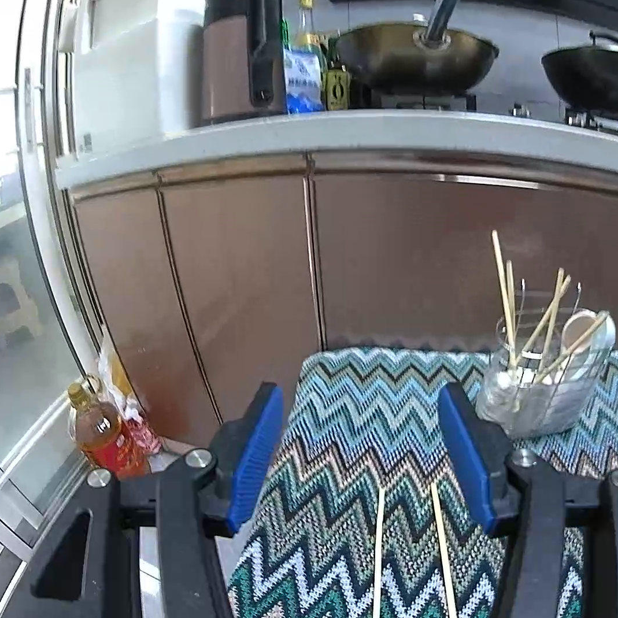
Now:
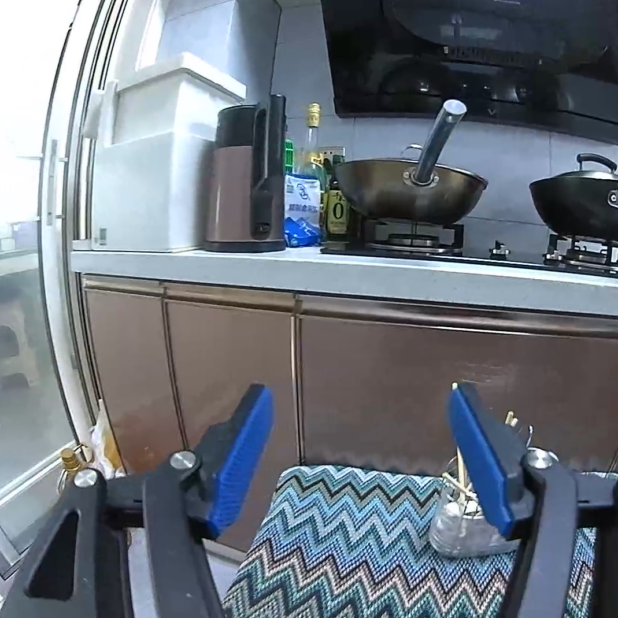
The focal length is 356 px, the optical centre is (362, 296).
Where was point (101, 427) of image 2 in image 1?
[106, 354]
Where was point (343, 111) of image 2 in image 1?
out of view
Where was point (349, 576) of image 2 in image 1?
[394, 470]
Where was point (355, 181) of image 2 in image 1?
[359, 50]
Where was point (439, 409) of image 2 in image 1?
[466, 275]
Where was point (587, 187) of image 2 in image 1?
[605, 58]
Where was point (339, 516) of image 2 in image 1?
[374, 402]
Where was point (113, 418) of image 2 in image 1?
[118, 342]
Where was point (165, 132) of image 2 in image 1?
[147, 21]
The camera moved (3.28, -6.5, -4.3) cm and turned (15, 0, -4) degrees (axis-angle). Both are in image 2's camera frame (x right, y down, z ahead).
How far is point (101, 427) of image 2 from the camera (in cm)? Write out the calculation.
In image 1: (106, 354)
Lens distortion: too large to triangulate
Depth ≈ 68.9 cm
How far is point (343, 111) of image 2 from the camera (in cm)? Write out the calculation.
In image 1: out of view, so can't triangulate
Depth ≈ 93.7 cm
